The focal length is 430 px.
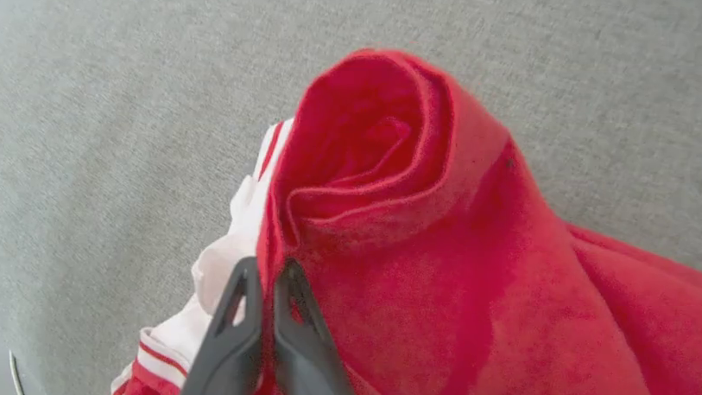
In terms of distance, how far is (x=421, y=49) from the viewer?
0.644 feet

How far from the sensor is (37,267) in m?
0.208

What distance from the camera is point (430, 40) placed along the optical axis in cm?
19.7

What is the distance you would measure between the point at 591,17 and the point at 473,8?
0.044 meters

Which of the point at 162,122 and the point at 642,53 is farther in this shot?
the point at 162,122

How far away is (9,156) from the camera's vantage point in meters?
0.236

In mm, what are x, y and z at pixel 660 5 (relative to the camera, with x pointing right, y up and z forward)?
(114, 72, 180)

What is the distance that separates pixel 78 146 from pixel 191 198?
0.293 ft

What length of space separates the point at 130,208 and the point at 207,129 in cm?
5.7

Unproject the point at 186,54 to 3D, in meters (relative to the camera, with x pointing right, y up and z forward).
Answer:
(-0.087, 0.077, 0.218)

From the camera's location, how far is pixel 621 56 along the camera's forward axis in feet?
0.569

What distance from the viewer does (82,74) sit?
0.768ft

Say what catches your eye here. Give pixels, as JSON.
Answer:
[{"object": "garment", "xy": [495, 294]}]

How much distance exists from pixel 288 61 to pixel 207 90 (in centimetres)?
4.3

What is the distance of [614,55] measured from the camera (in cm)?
17.4

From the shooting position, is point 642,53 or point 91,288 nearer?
point 642,53

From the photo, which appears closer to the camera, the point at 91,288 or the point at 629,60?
the point at 629,60

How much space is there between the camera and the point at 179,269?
0.183m
